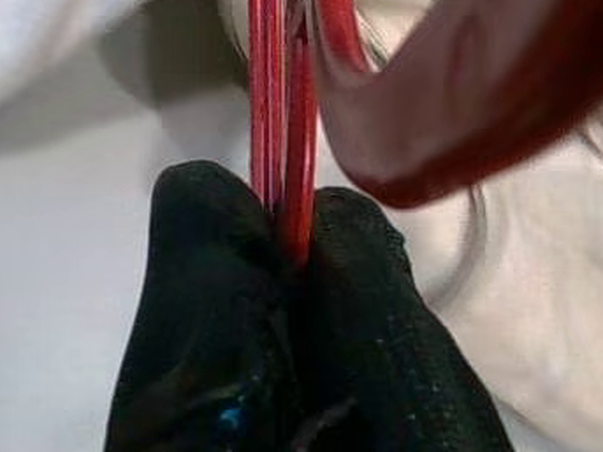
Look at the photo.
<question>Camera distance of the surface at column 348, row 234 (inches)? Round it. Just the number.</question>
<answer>3</answer>
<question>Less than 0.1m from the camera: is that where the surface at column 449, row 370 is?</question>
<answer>Yes</answer>
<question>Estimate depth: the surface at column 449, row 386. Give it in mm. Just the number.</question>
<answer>65</answer>
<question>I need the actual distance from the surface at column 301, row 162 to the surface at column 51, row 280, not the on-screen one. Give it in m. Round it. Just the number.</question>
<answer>0.19</answer>
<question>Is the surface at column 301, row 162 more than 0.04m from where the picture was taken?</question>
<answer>Yes</answer>
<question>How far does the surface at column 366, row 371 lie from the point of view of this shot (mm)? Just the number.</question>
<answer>65</answer>
